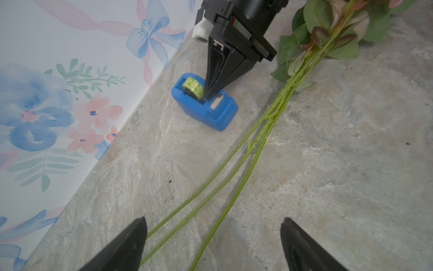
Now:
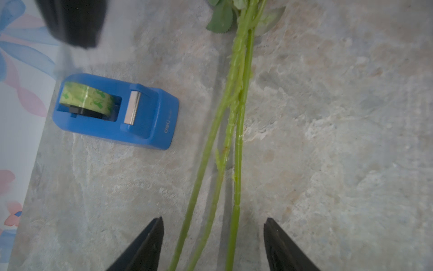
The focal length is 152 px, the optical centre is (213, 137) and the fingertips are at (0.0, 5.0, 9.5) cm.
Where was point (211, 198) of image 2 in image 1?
[236, 165]
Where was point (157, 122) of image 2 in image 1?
[224, 114]
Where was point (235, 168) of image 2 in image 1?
[256, 154]
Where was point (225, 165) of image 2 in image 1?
[251, 149]
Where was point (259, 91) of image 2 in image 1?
[287, 120]
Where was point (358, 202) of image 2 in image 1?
[316, 195]
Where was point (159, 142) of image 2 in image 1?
[219, 125]
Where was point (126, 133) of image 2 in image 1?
[205, 113]
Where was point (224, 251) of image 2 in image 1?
[233, 194]
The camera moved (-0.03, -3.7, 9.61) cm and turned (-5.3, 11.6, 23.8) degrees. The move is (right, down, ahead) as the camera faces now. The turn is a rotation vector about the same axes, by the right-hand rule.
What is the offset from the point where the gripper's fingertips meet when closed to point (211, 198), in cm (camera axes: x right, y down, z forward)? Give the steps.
Same point in image 1: (236, 165)
Lens distortion: small
Corrected for the turn = (236, 165) rotated by (5.3, -11.6, -23.8) degrees = (212, 146)
Shift in y = 146 - 198 = -52 px
Pixels from centre = 146 - 137 = 9 px
Depth = (focal length * move down - pixels from centre * move ahead) / shift = (152 * (-3.7) - 9 * 9.61) / (-52) = (-562.4 - 86.49) / (-52) = -648.89 / (-52) = 12.5 cm
Right of the camera ~ -0.2 cm
Down from the camera ~ 4.7 cm
Offset = (right, down, depth) - fingertips = (-0.2, 4.7, 12.5) - (0.0, 5.0, 9.5) = (-0.2, -0.3, 3.0) cm
Between the fingers? no
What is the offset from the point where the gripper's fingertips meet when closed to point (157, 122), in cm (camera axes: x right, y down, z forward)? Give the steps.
Same point in image 1: (224, 114)
Lens distortion: small
Corrected for the turn = (224, 114) rotated by (5.3, -11.6, -23.8) degrees = (180, 103)
Shift in x = 180 - 157 = 23 px
Pixels from centre = 180 - 213 = -33 px
Depth = (focal length * move right - pixels from centre * move ahead) / shift = (152 * (-0.03) - (-33) * 9.61) / 23 = (-4.56 - (-317.13)) / 23 = 312.57 / 23 = 13.6 cm
Right of the camera = (x - centre x) * depth / focal length = (157 - 213) * 13.6 / 152 = -5.0 cm
Down from the camera = (y - centre y) * depth / focal length = (122 - 137) * 13.6 / 152 = -1.3 cm
Offset = (right, down, depth) - fingertips = (-5.0, -1.3, 13.6) - (0.0, 5.0, 9.5) = (-5.0, -6.3, 4.1) cm
Between the fingers? no
